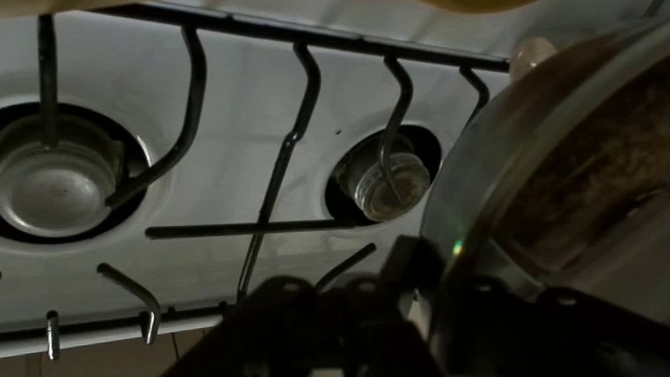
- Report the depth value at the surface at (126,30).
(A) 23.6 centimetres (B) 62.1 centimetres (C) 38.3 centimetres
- A
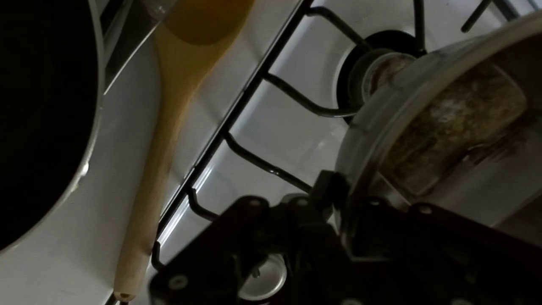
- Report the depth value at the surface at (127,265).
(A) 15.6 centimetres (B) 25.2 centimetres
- B
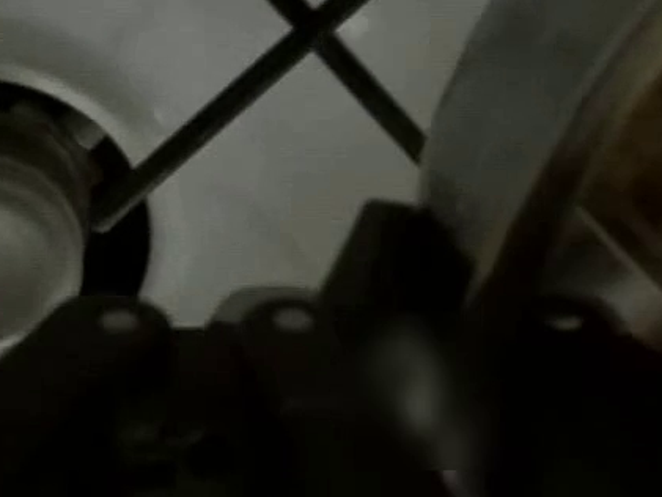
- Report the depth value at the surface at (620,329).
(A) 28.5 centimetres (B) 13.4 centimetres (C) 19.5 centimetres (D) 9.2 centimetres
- B
